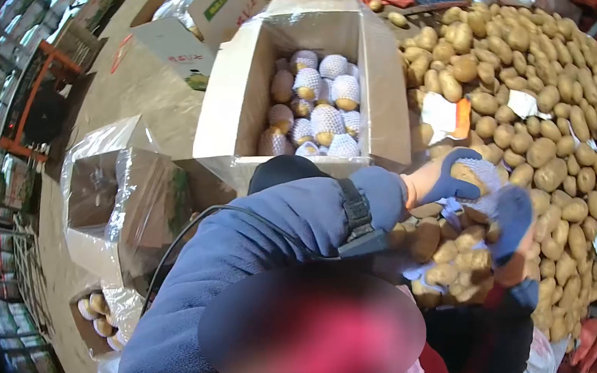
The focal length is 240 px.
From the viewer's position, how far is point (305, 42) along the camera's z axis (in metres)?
0.64

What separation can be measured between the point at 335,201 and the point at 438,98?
2.026 feet

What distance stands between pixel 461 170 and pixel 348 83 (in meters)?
0.44

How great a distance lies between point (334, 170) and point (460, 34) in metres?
0.77

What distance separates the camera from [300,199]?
0.966ft

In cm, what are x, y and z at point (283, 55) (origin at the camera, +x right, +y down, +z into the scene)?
(-5.1, -42.1, 67.4)

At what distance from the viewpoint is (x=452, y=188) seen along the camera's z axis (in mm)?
292

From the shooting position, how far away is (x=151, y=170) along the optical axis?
603mm

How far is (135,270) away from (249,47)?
0.74 metres

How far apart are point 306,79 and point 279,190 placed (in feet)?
1.51

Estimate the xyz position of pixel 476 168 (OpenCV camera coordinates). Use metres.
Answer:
(0.272, -0.024, 0.285)

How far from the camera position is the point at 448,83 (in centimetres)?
59.3

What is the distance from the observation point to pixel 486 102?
1.786 ft

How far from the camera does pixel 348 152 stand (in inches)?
22.82

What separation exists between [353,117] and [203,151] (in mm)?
421

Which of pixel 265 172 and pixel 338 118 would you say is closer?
pixel 265 172

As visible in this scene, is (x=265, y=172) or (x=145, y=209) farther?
(x=145, y=209)

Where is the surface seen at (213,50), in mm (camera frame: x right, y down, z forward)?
(-289, -448, 652)

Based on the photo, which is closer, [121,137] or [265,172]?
[265,172]

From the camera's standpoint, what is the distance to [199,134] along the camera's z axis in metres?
0.55

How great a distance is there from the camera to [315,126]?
64.1 cm
